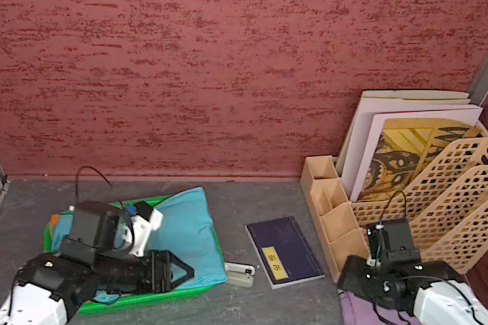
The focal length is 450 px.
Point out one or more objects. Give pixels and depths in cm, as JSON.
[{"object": "pale pink folder", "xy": [376, 108], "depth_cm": 100.0}, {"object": "yellow patterned magazine", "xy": [404, 148], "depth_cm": 99.6}]
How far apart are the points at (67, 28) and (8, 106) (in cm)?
27.5
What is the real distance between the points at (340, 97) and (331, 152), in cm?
16.1
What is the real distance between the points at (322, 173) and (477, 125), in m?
0.36
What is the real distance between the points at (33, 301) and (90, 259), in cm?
10.0
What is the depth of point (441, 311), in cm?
56.1
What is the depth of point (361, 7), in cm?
89.6
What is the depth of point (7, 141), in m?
1.17
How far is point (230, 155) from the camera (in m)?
1.21
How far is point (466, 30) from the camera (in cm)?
94.2
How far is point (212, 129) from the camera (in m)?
1.13
